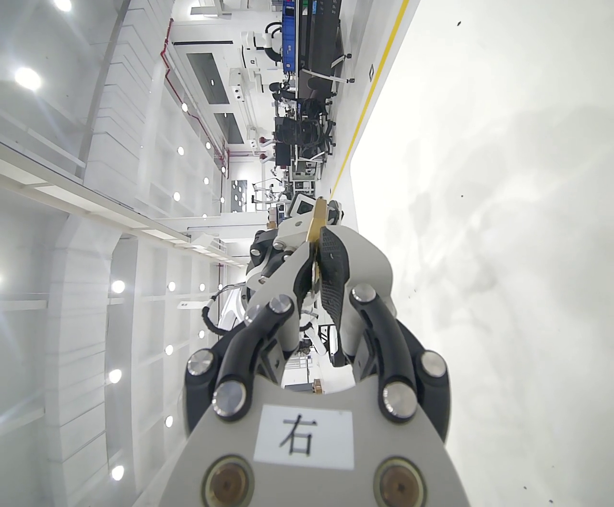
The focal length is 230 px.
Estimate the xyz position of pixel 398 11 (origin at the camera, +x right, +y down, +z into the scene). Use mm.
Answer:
(666, -1703, 1630)

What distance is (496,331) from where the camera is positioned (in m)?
0.196

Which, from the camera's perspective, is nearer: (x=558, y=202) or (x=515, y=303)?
(x=558, y=202)

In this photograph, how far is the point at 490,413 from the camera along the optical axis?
204 millimetres

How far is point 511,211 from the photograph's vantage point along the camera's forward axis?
0.175m

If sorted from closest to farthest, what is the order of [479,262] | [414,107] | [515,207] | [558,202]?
[558,202] → [515,207] → [479,262] → [414,107]

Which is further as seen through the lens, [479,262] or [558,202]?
[479,262]

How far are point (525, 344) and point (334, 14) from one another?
3089 millimetres

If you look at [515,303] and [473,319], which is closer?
[515,303]

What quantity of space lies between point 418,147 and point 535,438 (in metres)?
0.310

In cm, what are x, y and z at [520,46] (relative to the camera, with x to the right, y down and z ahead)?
(15.1, -13.8, 15.0)

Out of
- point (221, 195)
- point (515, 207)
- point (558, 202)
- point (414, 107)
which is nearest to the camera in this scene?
point (558, 202)

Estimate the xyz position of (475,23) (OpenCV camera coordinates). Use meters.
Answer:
(0.144, -0.187, 0.185)

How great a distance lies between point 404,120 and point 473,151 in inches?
5.82

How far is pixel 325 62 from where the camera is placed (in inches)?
106.31

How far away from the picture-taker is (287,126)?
4.194 metres

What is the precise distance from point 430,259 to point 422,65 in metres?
0.237

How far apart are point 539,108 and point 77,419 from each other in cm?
448.7

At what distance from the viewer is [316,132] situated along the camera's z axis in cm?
428.4

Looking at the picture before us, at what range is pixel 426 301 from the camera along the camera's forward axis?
30.7 centimetres

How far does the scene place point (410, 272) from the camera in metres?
0.340

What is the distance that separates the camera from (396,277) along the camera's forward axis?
0.389 m

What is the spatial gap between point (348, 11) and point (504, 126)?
378.3 centimetres
